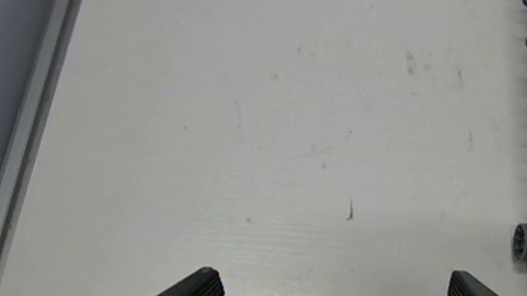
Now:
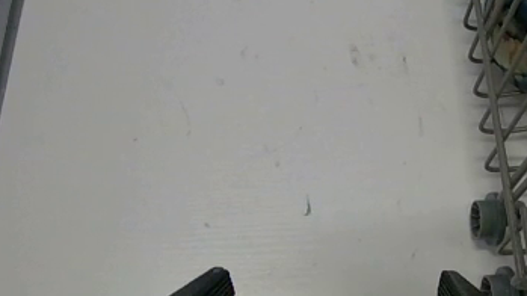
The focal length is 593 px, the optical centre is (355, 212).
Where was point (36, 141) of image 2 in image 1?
[88, 119]
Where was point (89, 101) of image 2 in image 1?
[143, 85]
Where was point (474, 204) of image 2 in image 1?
[519, 227]
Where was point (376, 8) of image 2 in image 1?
[436, 18]
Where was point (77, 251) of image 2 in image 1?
[119, 233]
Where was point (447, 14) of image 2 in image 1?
[507, 31]
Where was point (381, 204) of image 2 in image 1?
[424, 217]
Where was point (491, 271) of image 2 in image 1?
out of view
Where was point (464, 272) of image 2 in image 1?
[502, 294]
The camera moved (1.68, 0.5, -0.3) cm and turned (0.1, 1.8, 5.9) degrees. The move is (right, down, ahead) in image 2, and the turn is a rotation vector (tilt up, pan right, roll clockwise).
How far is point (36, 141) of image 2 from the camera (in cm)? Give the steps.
In image 1: (88, 119)
Lens distortion: small
With the camera's turn undone = (88, 119) rotated by (-0.1, -1.8, -5.9) degrees = (57, 148)
Disparity in x = 57 - 36 = 21 px
Pixels from centre = 57 - 355 = -298 px
Depth = (focal length * move right - pixels from centre * move ahead) / disparity = (593 * 1.68 - (-298) * (-0.3)) / 21 = (996.24 - 89.4) / 21 = 906.84 / 21 = 43.2 cm
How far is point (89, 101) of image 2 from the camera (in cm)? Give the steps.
In image 1: (143, 85)
Lens distortion: small
With the camera's turn undone = (143, 85) rotated by (-0.1, -1.8, -5.9) degrees = (110, 108)
Disparity in x = 110 - 89 = 21 px
Pixels from centre = 110 - 355 = -245 px
Depth = (focal length * move right - pixels from centre * move ahead) / disparity = (593 * 1.68 - (-245) * (-0.3)) / 21 = (996.24 - 73.5) / 21 = 922.74 / 21 = 43.9 cm
